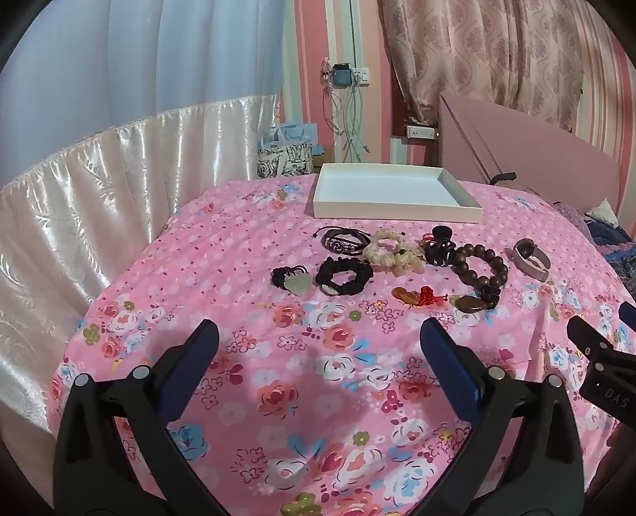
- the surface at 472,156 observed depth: 97.2cm
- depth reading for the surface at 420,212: 41.0cm
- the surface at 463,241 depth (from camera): 36.1cm
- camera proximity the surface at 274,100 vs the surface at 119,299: The surface at 119,299
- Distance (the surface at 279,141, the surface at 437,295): 104.6cm
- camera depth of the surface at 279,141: 107.8cm
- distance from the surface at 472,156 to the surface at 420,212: 90.5cm
